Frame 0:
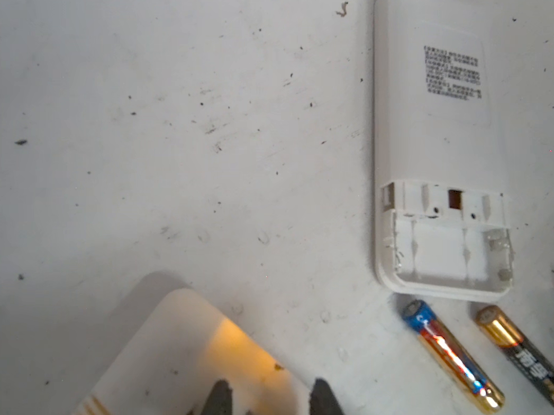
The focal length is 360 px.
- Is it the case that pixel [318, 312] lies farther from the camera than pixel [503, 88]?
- Nope.
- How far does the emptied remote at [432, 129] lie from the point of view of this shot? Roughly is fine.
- About 137 mm.
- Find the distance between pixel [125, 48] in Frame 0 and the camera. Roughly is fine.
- About 129 mm.
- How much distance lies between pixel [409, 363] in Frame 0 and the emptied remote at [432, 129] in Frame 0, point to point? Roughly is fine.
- About 82 mm.
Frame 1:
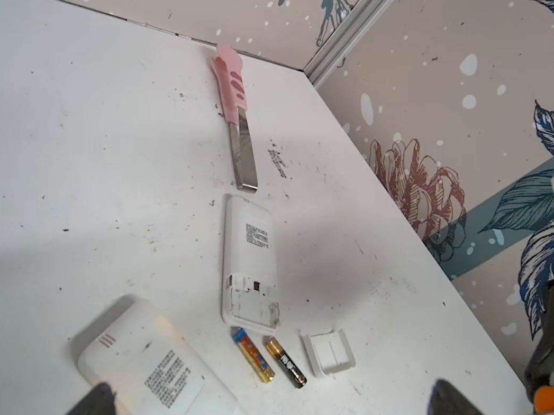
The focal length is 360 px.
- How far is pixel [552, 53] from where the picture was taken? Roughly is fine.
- About 568 mm.
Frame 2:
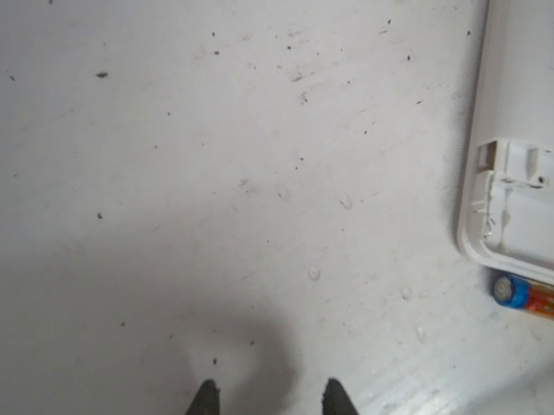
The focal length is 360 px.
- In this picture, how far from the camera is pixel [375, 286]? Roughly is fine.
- About 114 mm.
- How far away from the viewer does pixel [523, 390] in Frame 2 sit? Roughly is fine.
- About 120 mm.
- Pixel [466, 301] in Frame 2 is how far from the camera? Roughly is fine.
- About 120 mm.
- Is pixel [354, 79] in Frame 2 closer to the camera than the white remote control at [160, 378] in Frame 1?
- Yep.
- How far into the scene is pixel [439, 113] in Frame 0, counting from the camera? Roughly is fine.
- About 139 mm.
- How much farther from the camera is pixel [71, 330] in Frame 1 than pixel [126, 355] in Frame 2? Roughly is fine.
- 116 mm.
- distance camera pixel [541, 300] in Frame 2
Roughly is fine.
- About 115 mm.
